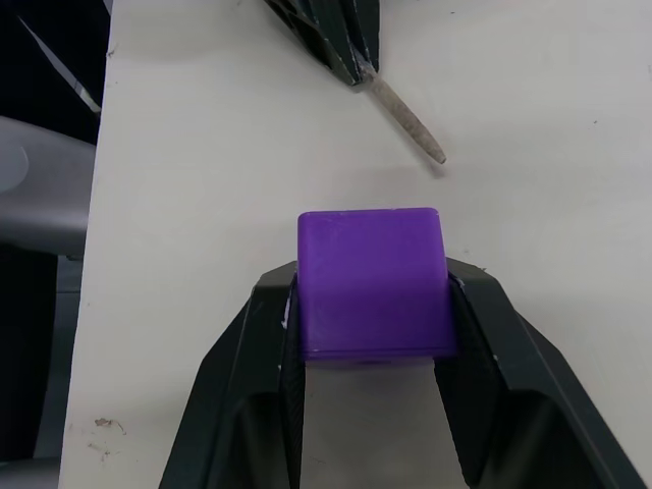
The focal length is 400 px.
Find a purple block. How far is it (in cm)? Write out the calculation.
Pixel: (372, 277)
Opposite edges: (372, 210), (378, 357)
Span in pixels = sqrt((378 - 372)**2 + (357 - 210)**2) = 147 px
Real span ~ 2.9 cm
Distance from the camera = focal length * real span / span in pixels = 400 * 2.9 / 147 = 7.9 cm
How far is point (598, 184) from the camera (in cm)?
10.9
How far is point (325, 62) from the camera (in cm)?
12.4
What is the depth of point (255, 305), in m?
0.071
